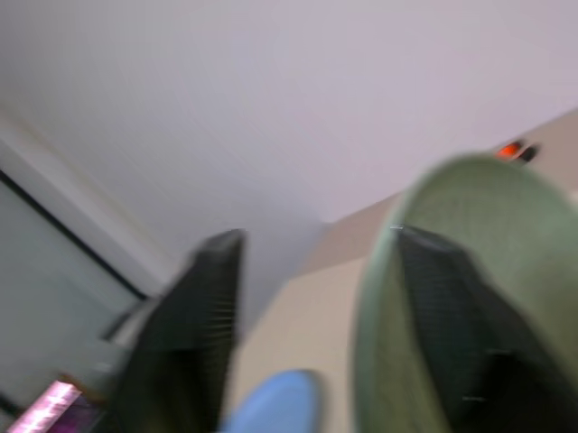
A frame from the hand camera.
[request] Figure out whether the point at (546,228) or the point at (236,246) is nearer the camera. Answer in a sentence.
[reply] That's the point at (236,246).
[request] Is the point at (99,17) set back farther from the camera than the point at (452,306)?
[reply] yep
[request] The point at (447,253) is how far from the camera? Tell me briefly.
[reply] About 0.080 m.
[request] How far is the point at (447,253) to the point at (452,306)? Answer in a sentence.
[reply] I get 0.012 m.
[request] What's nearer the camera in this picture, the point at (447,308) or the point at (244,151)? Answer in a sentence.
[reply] It looks like the point at (447,308) is nearer.
